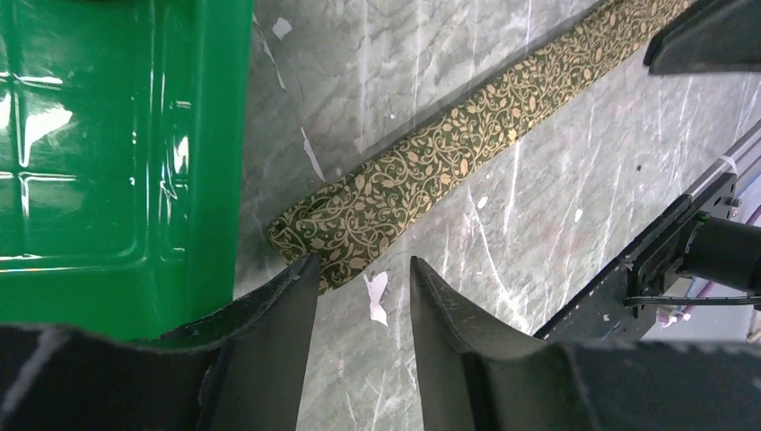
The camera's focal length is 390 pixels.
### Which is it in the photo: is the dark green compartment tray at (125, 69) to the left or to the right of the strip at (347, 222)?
Left.

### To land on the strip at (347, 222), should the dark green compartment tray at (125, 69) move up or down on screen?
Down.

